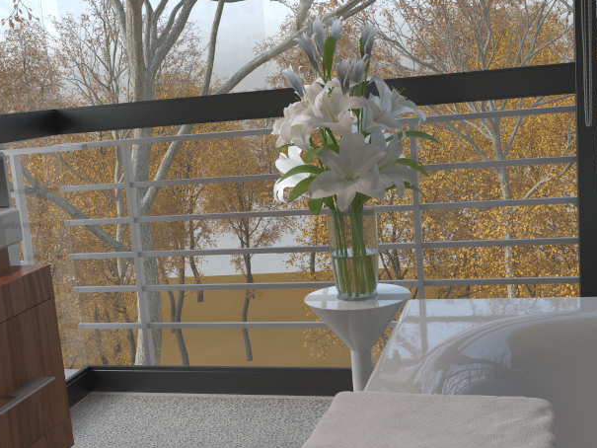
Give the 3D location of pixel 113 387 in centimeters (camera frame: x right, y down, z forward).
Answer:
(-71, 62, 330)

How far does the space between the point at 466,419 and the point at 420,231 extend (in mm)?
5318

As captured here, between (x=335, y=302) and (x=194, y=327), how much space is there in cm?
511

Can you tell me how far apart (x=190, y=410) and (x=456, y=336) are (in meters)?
1.35

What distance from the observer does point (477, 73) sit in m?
2.78

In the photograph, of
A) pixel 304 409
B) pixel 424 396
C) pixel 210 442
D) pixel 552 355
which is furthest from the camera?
pixel 304 409

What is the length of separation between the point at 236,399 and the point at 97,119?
112 centimetres

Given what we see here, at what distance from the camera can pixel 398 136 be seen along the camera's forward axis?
2461 millimetres

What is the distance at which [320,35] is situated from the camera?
238 centimetres

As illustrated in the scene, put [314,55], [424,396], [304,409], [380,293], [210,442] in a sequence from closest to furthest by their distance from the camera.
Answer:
1. [424,396]
2. [314,55]
3. [380,293]
4. [210,442]
5. [304,409]

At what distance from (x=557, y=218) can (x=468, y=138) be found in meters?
4.38

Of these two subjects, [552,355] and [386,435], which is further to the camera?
[552,355]

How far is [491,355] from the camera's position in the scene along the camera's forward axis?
195cm

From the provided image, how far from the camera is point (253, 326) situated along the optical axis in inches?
284

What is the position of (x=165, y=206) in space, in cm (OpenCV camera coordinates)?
(-851, -110, 5553)

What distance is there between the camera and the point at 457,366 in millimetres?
1848

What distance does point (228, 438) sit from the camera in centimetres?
278

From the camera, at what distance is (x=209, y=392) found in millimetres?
3203

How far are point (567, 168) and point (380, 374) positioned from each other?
33.8 metres

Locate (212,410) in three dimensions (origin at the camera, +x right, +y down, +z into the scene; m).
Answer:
(-0.30, 0.65, 3.04)

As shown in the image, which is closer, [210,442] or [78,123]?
[210,442]

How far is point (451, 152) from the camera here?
49.9m

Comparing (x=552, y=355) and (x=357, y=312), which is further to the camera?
(x=357, y=312)
